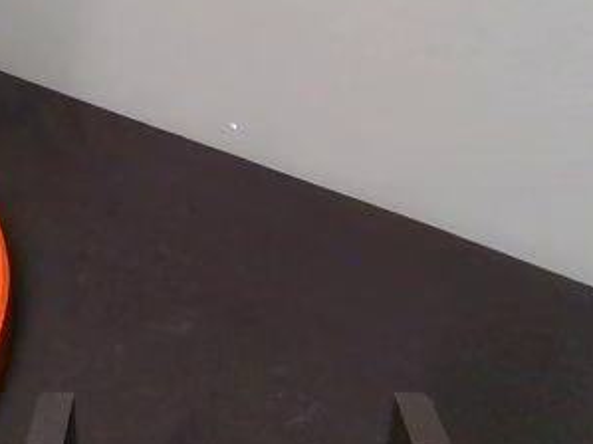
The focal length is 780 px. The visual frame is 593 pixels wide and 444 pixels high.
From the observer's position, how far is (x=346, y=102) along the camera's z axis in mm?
395

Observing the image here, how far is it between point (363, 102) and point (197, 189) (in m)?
0.10

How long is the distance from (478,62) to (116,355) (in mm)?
202

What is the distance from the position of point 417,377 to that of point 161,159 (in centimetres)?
19.4

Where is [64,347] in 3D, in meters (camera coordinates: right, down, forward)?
(-0.091, 0.049, 0.300)

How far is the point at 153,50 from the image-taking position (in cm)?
43.7

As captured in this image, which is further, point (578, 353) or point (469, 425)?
point (578, 353)

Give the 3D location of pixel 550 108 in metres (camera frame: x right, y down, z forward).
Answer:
(0.109, -0.050, 0.350)

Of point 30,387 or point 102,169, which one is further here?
point 102,169

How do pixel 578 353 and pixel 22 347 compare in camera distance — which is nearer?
pixel 22 347

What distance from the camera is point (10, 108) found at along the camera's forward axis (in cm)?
46.6

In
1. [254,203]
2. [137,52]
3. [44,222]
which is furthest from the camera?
[137,52]

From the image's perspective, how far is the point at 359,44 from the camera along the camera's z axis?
1.238 ft

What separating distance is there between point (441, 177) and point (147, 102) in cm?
17.9

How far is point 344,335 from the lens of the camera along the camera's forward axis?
0.33 meters

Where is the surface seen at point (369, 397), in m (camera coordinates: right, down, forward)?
(0.027, 0.065, 0.300)

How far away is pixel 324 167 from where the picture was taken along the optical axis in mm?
420

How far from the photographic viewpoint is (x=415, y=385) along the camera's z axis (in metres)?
0.31

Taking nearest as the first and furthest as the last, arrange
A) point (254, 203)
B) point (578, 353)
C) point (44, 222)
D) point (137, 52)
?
point (578, 353) < point (44, 222) < point (254, 203) < point (137, 52)

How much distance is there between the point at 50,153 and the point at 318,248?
162 millimetres

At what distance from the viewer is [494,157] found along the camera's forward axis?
1.225 ft

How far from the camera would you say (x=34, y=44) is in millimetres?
481
